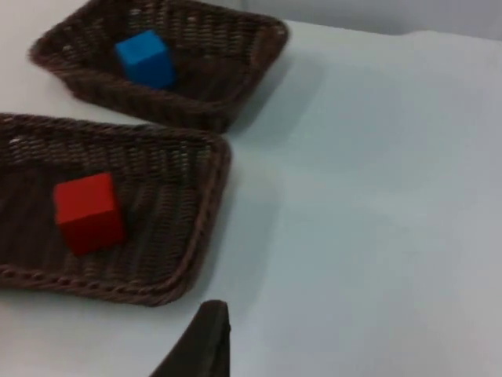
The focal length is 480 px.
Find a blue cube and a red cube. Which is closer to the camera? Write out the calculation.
Blue cube: pixel (145, 57), depth ≈ 57.3 cm
Red cube: pixel (89, 212), depth ≈ 42.9 cm
Comparison: 42.9 < 57.3
Answer: red cube
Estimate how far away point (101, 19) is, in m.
0.671
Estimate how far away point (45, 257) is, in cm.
46.1
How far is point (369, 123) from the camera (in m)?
0.577
